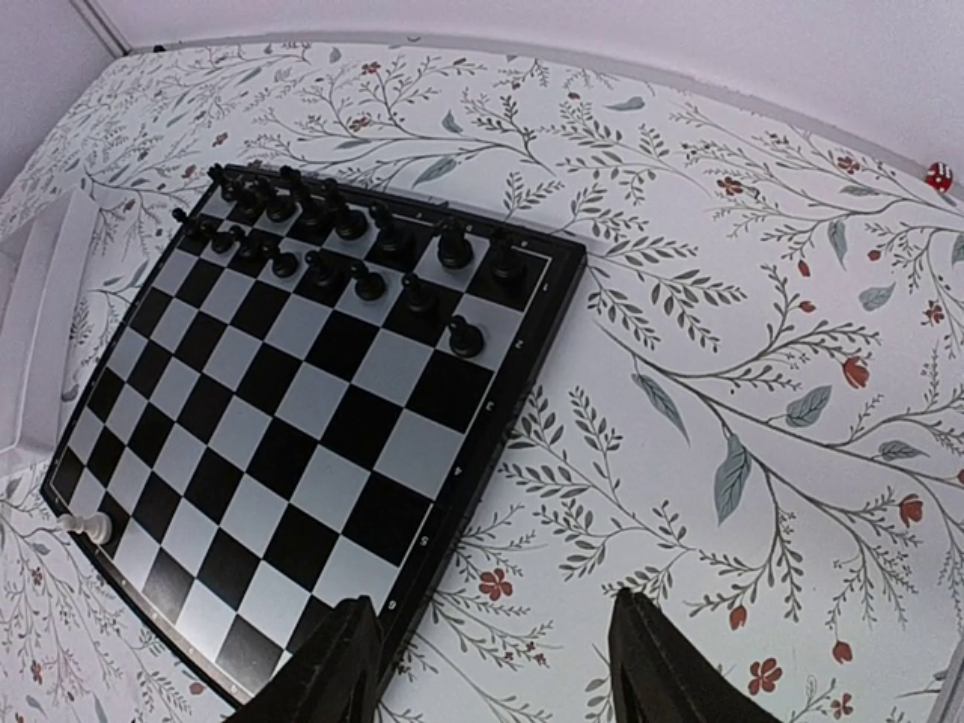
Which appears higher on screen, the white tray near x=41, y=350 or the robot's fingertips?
The white tray near x=41, y=350.
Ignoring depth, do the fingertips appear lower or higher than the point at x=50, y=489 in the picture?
Lower.
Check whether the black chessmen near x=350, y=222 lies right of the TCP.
Nope.
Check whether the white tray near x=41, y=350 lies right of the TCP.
Nope.
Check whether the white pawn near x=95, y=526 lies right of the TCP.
Nope.
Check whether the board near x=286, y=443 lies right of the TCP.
Nope.
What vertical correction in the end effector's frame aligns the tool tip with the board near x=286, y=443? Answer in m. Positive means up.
-0.05
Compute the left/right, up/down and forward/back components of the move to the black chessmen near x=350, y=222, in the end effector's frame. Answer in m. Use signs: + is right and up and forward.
-0.07, 0.04, 0.22
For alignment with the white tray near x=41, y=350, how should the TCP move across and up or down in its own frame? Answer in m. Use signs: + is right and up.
-0.35, -0.03
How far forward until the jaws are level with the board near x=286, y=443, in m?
0.13
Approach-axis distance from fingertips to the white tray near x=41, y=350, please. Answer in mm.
211
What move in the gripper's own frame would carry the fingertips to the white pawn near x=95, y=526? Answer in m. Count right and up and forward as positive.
-0.23, -0.10, 0.10
